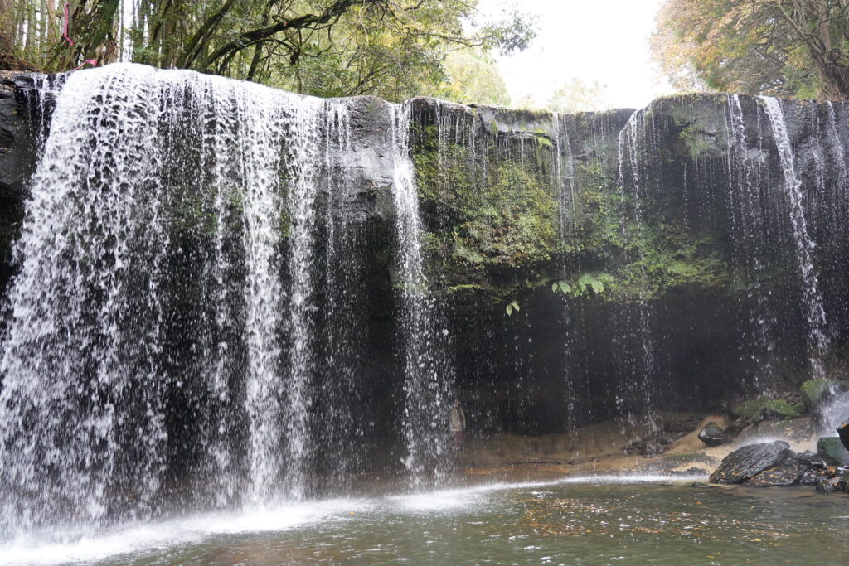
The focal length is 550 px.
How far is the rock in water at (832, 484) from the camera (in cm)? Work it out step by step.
Opposite edges: (816, 485), (848, 483)
Actual size ≈ 41.9 cm
Apparent size = √((848 - 816)² + (485 - 483)²) = 32 px
Distance from the camera = focal length · actual size / apparent size = 550 · 41.9 / 32 = 720.2 cm
